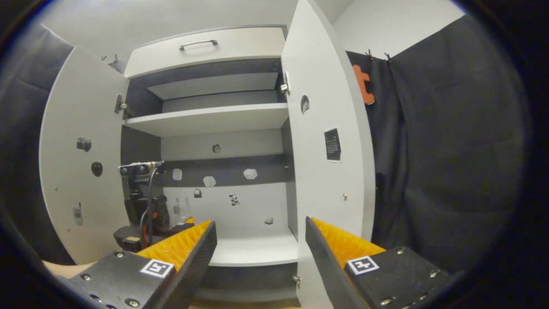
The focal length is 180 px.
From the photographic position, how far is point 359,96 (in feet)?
0.52

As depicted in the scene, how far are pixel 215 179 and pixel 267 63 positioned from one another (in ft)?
1.60

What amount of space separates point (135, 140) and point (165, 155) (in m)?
0.18

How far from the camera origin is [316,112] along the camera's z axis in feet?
0.83

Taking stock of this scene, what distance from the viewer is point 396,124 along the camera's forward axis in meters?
0.85

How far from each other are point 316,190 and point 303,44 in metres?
0.28

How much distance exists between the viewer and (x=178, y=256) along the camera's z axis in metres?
0.08

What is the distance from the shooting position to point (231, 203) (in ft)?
2.08

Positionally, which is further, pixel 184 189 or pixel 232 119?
pixel 184 189

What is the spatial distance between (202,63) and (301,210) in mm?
495

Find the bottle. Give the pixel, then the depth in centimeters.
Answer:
(178, 210), 60.0 centimeters

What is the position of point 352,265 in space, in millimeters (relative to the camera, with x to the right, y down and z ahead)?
(41, 64, 68)

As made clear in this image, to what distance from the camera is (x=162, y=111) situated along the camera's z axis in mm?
617

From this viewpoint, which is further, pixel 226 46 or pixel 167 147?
pixel 167 147

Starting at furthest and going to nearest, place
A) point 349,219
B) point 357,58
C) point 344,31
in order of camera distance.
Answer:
point 344,31 > point 357,58 > point 349,219

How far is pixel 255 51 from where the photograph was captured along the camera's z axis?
41.4cm

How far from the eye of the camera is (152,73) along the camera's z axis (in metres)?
0.38

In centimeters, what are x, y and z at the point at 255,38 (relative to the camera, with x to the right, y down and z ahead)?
(-4.7, -38.8, 41.9)
